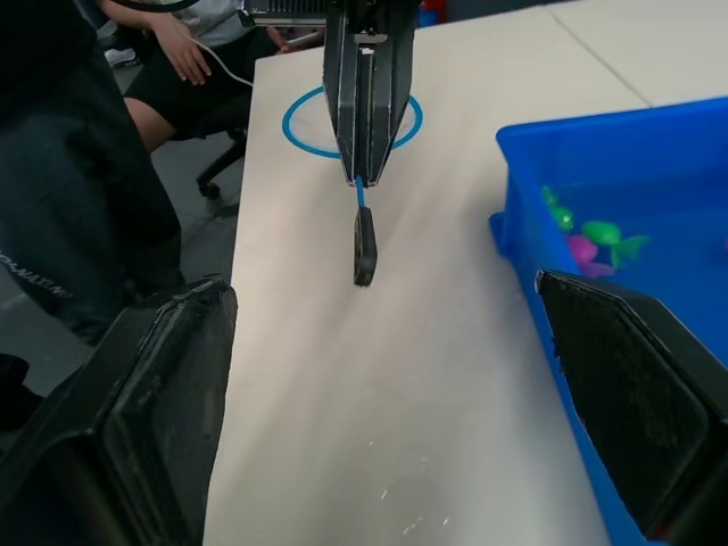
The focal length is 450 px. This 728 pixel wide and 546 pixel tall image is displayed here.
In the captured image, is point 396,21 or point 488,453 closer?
point 396,21

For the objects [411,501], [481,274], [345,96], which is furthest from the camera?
[481,274]

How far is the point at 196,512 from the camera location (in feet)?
0.222

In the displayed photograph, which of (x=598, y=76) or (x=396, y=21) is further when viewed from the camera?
(x=598, y=76)

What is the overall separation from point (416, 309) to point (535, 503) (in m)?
0.127

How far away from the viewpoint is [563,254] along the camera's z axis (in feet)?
0.693

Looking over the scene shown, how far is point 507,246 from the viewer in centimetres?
29.8

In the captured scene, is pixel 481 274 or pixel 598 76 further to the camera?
pixel 598 76

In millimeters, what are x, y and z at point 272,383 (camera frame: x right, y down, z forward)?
(-55, 69, 269)

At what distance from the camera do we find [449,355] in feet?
0.870

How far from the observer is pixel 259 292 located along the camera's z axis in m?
0.320

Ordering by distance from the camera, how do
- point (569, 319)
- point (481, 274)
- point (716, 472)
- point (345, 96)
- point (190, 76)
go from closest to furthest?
1. point (716, 472)
2. point (569, 319)
3. point (345, 96)
4. point (481, 274)
5. point (190, 76)

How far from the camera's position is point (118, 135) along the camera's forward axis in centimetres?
72.2

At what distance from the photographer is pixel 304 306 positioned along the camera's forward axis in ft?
1.004

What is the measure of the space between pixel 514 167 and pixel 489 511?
7.15 inches

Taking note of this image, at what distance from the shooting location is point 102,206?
2.344 ft

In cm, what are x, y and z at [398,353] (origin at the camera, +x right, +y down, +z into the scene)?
(2.1, 5.1, 27.2)

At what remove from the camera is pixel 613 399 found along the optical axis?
72 millimetres

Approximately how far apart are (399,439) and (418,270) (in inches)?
4.69

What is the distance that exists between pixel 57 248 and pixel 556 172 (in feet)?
2.333

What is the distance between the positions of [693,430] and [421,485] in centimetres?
18.5

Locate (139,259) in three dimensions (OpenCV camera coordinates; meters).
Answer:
(-0.428, -0.018, 0.846)

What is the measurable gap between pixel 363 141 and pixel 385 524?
0.575ft
